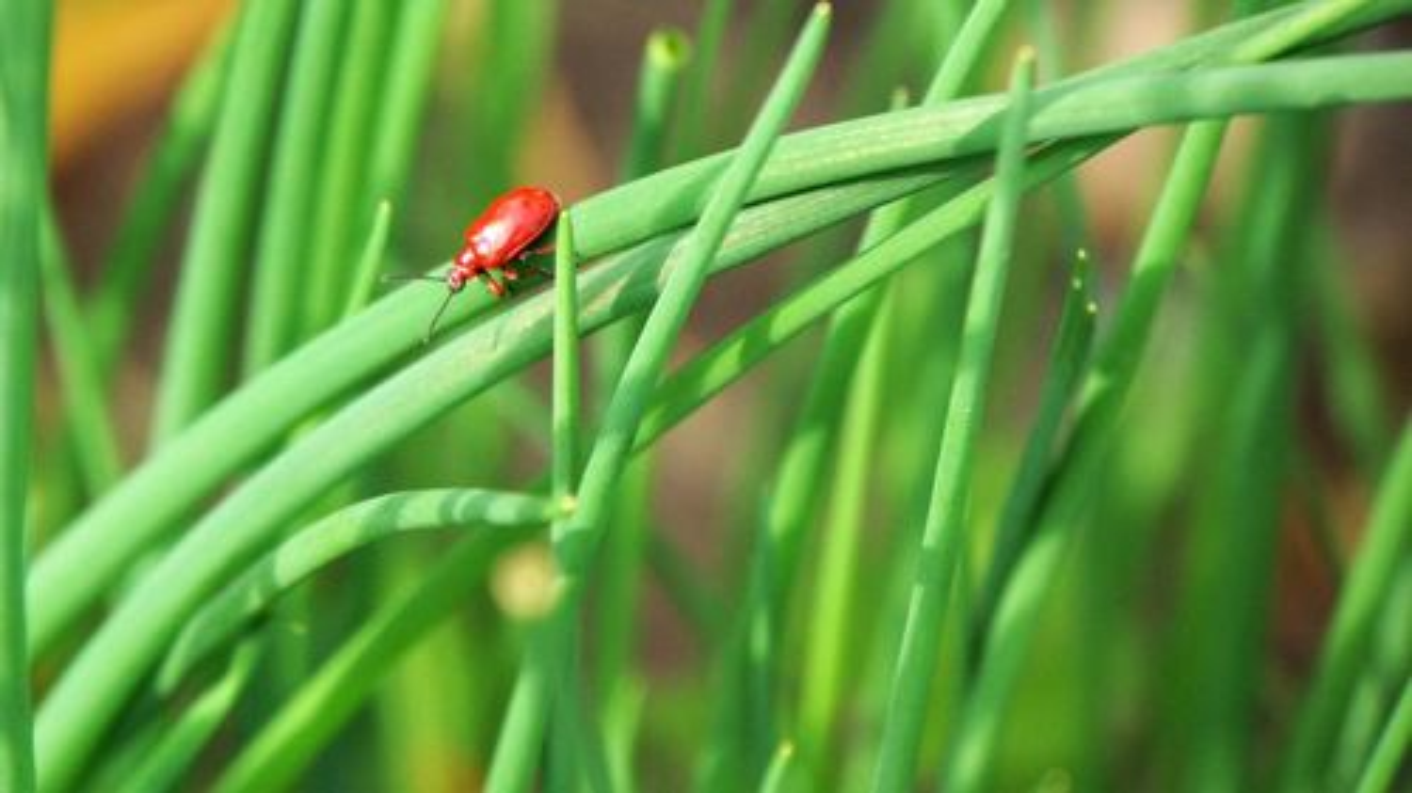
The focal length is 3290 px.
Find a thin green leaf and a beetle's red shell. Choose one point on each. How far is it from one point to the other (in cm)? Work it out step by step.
Thin green leaf: pixel (331, 551), depth ≈ 15.3 cm
Beetle's red shell: pixel (509, 227), depth ≈ 17.1 cm
Offset across the image ≈ 1.8 cm
Depth offset = 17.1 − 15.3 = 1.8 cm
Straight-line distance = √(offset across the image² + depth offset²) = √(1.8² + 1.8²) = 2.5 cm
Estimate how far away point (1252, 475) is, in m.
0.208
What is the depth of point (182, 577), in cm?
16.0
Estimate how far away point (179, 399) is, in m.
0.185
